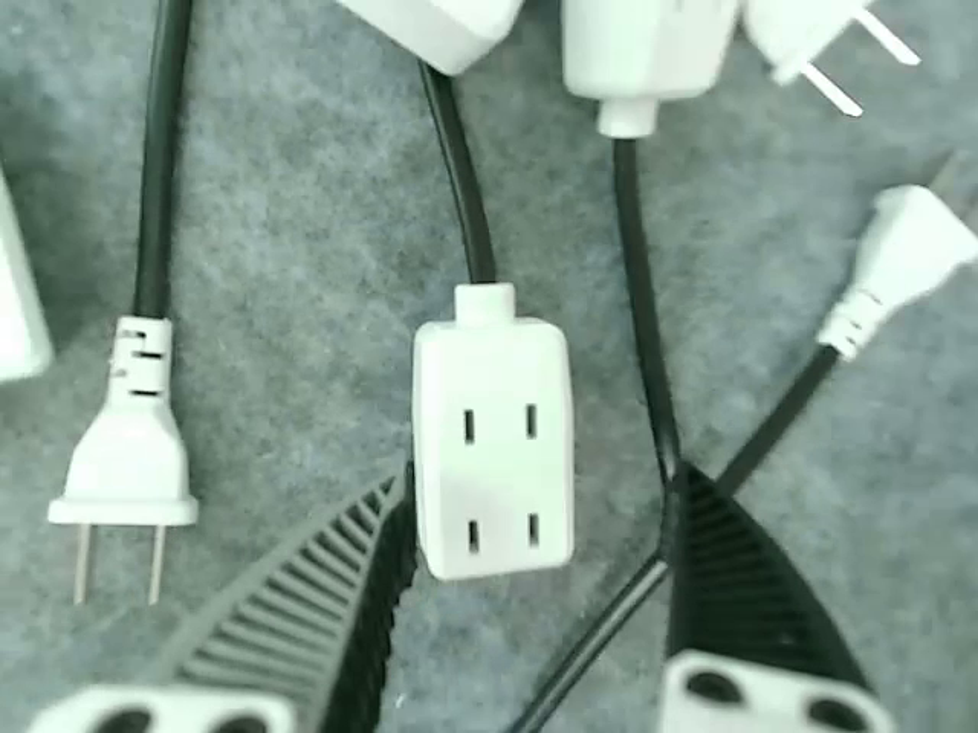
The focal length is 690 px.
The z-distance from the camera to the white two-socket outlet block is 13.3 cm.
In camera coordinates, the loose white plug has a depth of 12.7 cm.
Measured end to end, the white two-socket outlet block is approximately 5.7 cm.
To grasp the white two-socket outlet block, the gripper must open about 3.2 cm.
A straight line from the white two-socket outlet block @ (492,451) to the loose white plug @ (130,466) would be 6.7 cm long.
